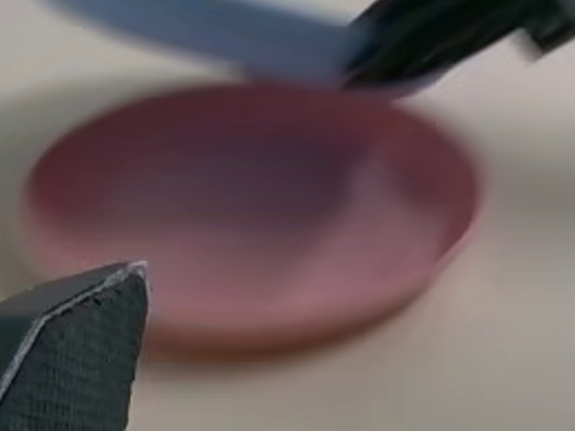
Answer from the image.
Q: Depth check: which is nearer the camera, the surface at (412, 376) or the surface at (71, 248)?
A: The surface at (412, 376)
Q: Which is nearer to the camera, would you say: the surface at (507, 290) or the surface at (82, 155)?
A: The surface at (507, 290)
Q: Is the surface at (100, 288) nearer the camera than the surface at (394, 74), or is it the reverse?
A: The surface at (100, 288)
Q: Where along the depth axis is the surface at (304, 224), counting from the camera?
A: 0.363m
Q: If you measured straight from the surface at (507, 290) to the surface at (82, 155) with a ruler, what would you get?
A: 0.196m
